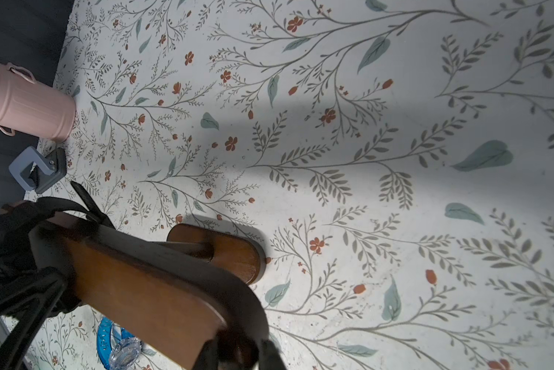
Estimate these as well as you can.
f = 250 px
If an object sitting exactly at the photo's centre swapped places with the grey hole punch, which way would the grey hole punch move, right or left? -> Right.
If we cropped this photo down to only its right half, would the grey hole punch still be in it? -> No.
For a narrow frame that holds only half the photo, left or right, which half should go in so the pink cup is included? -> Left.
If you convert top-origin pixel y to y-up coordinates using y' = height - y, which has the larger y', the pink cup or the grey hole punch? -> The pink cup.
